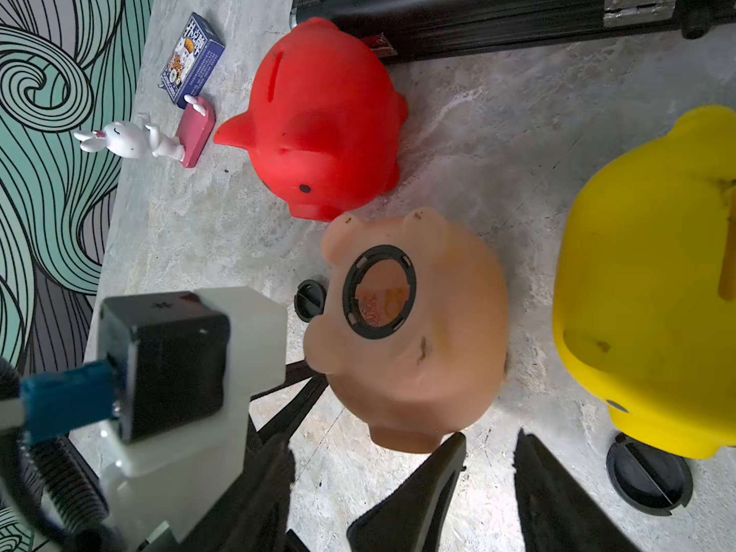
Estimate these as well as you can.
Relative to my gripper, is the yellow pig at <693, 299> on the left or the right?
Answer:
right
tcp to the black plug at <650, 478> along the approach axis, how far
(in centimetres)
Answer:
5.4 cm
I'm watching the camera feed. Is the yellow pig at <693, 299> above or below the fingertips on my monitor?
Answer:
above
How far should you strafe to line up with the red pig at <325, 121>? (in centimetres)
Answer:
4.2 cm to the left
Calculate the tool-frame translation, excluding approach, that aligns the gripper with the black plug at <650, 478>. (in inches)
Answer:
5.3 in to the right and 3.7 in down
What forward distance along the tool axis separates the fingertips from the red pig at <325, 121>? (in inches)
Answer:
6.0 in
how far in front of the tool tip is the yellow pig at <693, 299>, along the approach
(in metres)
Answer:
0.028 m
